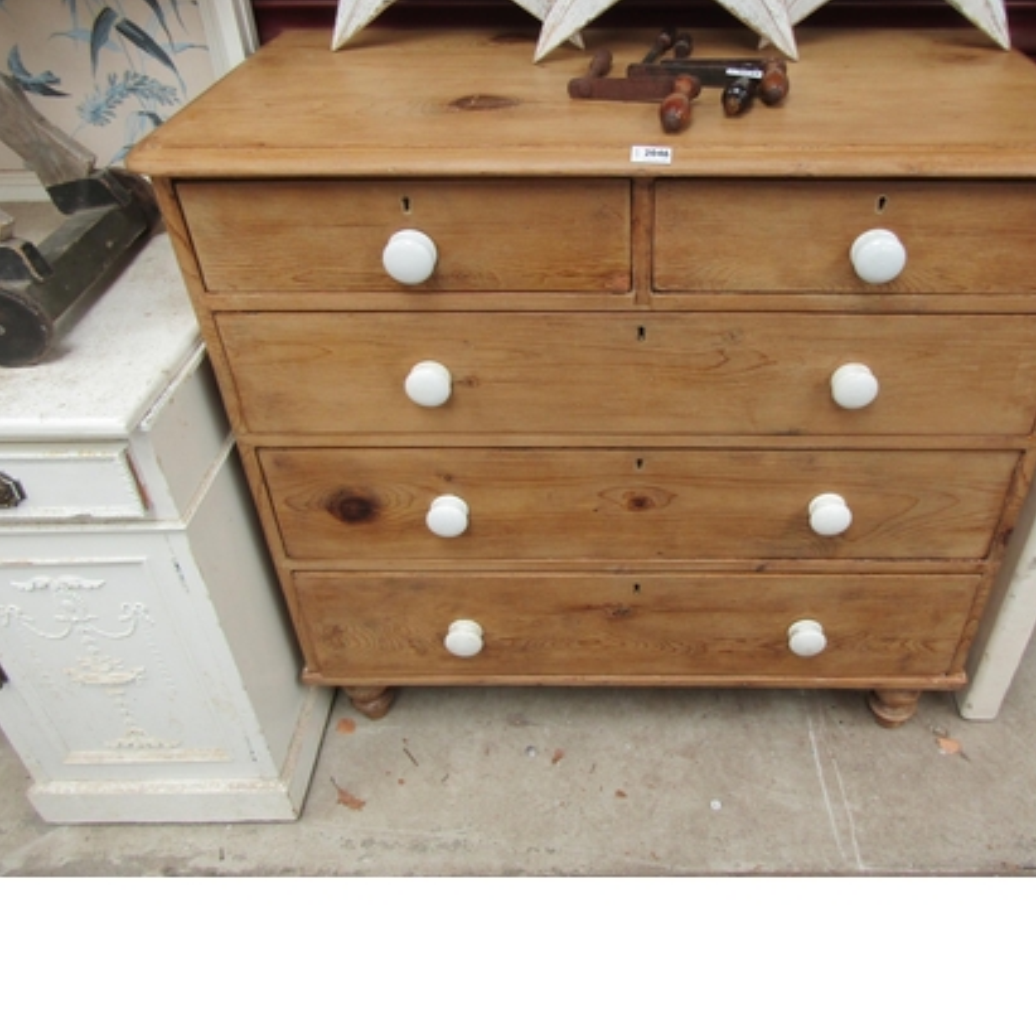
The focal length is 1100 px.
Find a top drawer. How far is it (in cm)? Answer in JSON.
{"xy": [853, 210], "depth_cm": 114.3}
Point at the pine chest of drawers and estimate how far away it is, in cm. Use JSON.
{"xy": [638, 356], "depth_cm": 123.3}
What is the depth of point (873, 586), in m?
1.422
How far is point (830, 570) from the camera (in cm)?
141.2
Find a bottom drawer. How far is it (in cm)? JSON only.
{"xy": [628, 628], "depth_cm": 147.8}
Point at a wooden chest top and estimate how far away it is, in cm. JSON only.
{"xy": [568, 134], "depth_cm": 114.0}
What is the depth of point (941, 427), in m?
1.280
